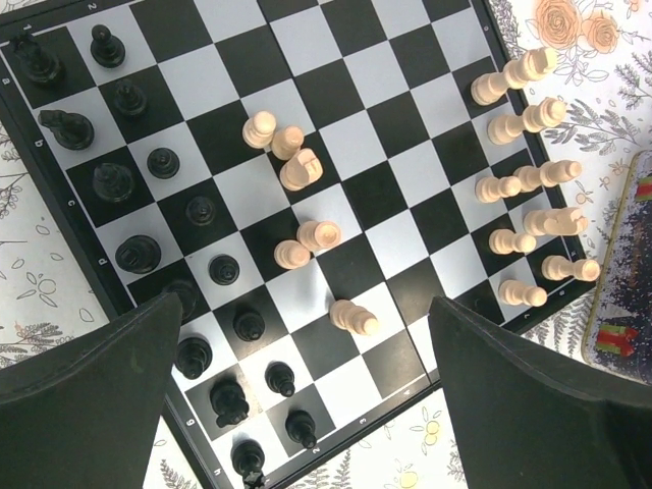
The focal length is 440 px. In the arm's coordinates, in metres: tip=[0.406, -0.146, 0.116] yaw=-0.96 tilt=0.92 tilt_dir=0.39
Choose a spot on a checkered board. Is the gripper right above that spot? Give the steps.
Checkered board: pixel (360, 68)
Going straight down, the gripper lands at: (260, 285)
Offset right in the image ~ 0.056 m
Offset up in the image ~ 0.123 m
Image right, in the arm's axes = (cos(yaw), sin(yaw)) = (cos(-0.96), sin(-0.96)) = (0.574, -0.819)
Image up, in the arm's axes = (-sin(yaw), cos(yaw)) = (0.819, 0.574)
Move = offset right * image right + offset up * image up = 0.056 * (0.574, -0.819) + 0.123 * (0.819, 0.574) = (0.133, 0.025) m
New position = tip + move = (0.406, -0.146) + (0.133, 0.025) = (0.539, -0.121) m
Length of the move = sqrt(0.133**2 + 0.025**2) = 0.135 m
Lined up (within 0.02 m)? 0.135 >= 0.02, so no
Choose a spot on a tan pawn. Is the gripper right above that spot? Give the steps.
Tan pawn: pixel (318, 234)
Going straight down, the gripper lands at: (260, 285)
Offset right in the image ~ 0.022 m
Offset up in the image ~ 0.026 m
Image right, in the arm's axes = (cos(yaw), sin(yaw)) = (cos(-0.96), sin(-0.96)) = (0.574, -0.819)
Image up, in the arm's axes = (-sin(yaw), cos(yaw)) = (0.819, 0.574)
Move = offset right * image right + offset up * image up = 0.022 * (0.574, -0.819) + 0.026 * (0.819, 0.574) = (0.034, -0.003) m
New position = tip + move = (0.406, -0.146) + (0.034, -0.003) = (0.440, -0.149) m
Length of the move = sqrt(0.034**2 + (-0.003)**2) = 0.034 m
Lined up (within 0.02 m)? 0.034 >= 0.02, so no
